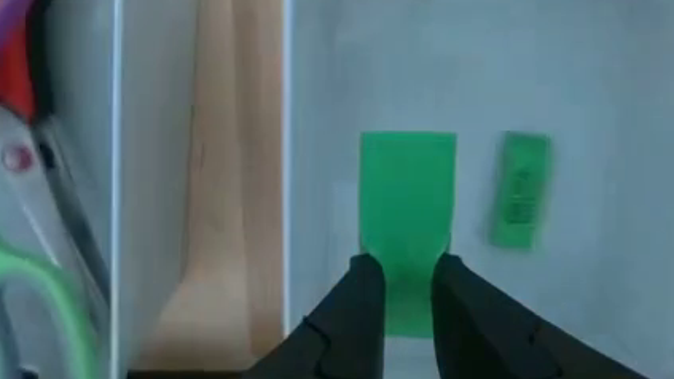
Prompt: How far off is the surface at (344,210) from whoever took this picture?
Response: 9.4 inches

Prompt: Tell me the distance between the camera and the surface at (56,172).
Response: 8.2 inches

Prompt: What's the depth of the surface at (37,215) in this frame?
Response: 7.2 inches

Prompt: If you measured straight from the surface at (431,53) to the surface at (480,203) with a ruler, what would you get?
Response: 2.8 inches

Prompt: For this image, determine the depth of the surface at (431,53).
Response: 8.7 inches

